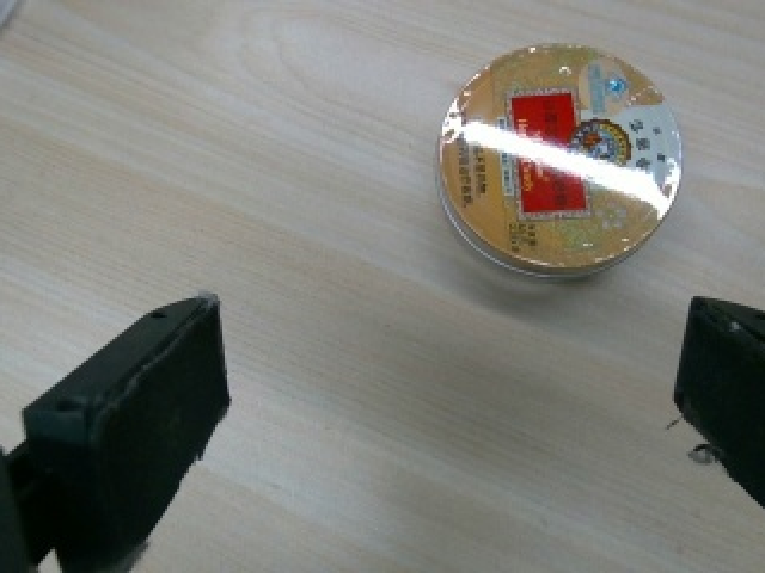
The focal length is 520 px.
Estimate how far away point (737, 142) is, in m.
0.172
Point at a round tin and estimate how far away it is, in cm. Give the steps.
Position in the image: (560, 144)
Endpoints: (441, 161), (680, 161)
Apparent size = 680 - 441 = 239 px
Real size ≈ 6.7 cm
Distance = focal length × real size / apparent size = 520 × 6.7 / 239 = 14.6 cm
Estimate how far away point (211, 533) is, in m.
0.162
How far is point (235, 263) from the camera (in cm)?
17.7
